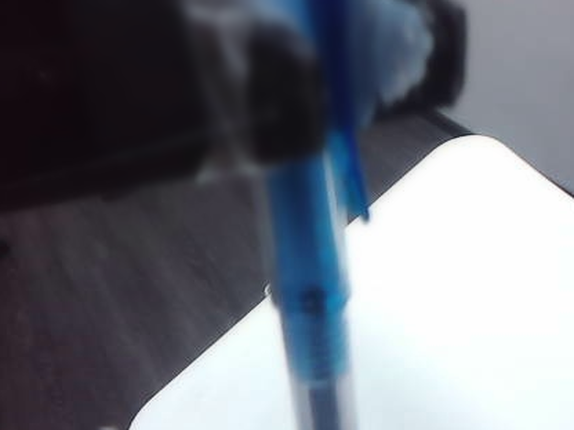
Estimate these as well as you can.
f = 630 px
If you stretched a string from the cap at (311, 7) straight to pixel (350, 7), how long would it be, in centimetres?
approximately 0.5 cm

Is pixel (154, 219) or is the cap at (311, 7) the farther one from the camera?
pixel (154, 219)

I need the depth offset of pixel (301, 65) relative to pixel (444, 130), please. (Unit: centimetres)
approximately -160.3 cm

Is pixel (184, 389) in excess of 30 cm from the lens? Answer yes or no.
yes

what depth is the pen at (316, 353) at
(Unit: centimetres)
approximately 10.2 cm

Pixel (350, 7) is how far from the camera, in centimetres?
approximately 8.2 cm

